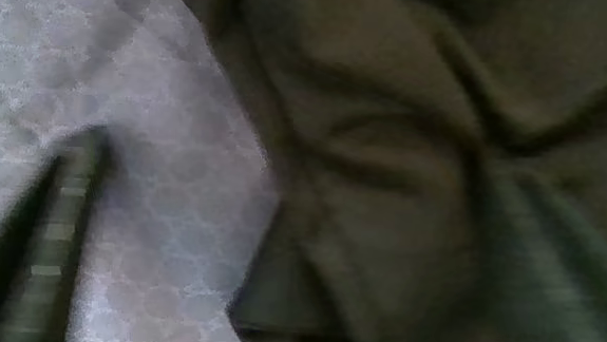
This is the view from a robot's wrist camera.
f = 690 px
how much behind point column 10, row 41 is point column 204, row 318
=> 1.0 inches
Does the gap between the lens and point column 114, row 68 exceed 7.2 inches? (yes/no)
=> No
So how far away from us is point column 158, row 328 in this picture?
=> 5.2 inches
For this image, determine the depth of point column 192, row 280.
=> 5.1 inches
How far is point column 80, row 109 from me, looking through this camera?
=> 4.6 inches
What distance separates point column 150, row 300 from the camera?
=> 5.1 inches
